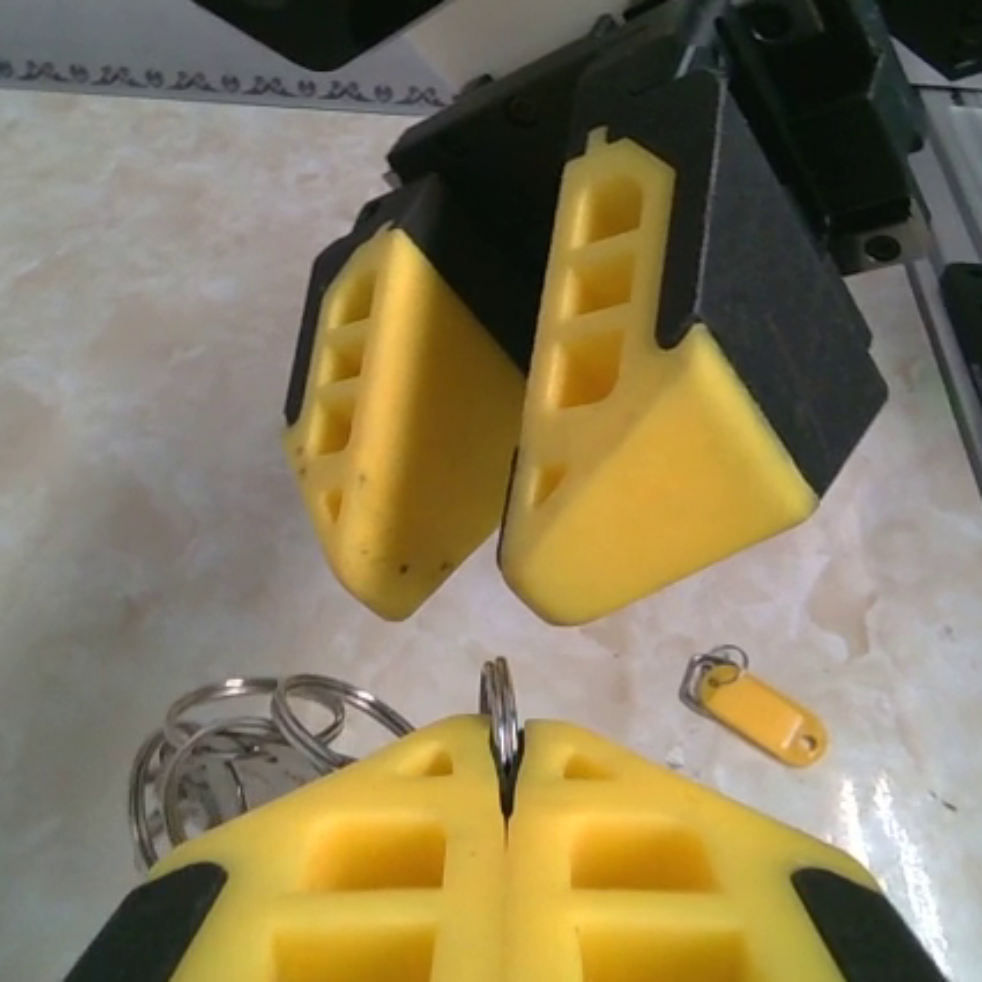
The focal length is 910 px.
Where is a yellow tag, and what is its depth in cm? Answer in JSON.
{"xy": [752, 708], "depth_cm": 33.4}
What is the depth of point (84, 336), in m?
0.460
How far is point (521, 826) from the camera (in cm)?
7.0
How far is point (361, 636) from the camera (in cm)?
35.5
